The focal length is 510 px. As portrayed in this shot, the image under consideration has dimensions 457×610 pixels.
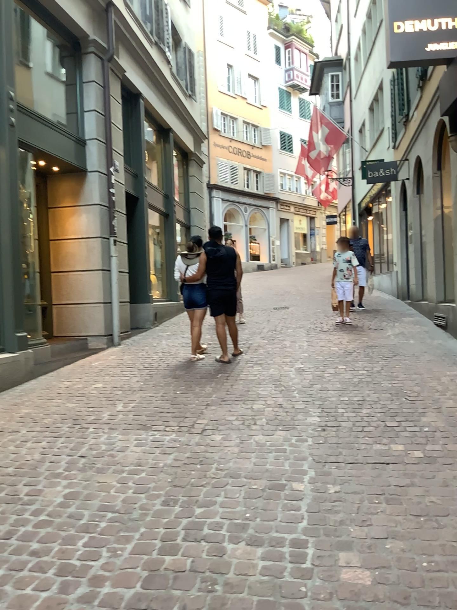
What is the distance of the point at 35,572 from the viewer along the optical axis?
2143mm

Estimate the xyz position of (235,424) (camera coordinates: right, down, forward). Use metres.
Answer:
(0.06, 0.96, 3.88)

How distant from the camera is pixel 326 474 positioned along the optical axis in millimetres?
2918

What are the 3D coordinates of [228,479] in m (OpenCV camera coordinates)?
(0.01, 1.04, 2.92)

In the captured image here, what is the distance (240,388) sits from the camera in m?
4.87

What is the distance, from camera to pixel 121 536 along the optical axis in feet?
7.80

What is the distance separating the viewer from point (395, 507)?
8.16 ft

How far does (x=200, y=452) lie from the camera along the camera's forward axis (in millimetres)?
3336

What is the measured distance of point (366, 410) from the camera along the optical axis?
4023 mm

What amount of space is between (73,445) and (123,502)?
1.01 m

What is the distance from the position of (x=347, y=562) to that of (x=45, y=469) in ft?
6.43

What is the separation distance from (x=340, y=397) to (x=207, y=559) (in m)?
2.49

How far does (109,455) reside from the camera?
3.36 m

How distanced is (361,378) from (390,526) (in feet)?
8.75

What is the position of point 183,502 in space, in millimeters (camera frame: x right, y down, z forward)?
(-232, 1072, 2660)

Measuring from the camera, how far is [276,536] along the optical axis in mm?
2299
